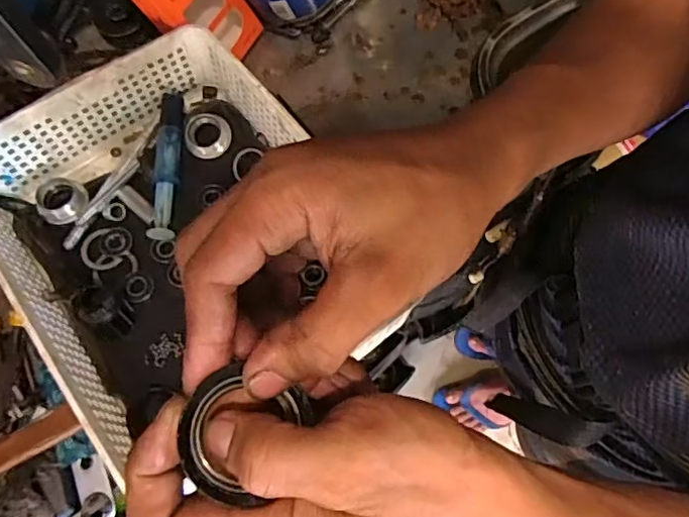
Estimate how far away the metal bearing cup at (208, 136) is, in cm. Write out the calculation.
Endpoints: (184, 136), (232, 136)
Real span: about 4.6 cm
Span in pixels = 232 - 184 = 48 px
Focal length: about 580 px
Depth = focal length * real span / span in pixels = 580 * 4.6 / 48 = 55.6 cm
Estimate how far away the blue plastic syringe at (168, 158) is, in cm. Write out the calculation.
Endpoints: (174, 92), (161, 241)
Real span: about 13.7 cm
Span in pixels = sqrt((174 - 161)^2 + (241 - 92)^2) = 150 px
Depth = focal length * real span / span in pixels = 580 * 13.7 / 150 = 53.0 cm
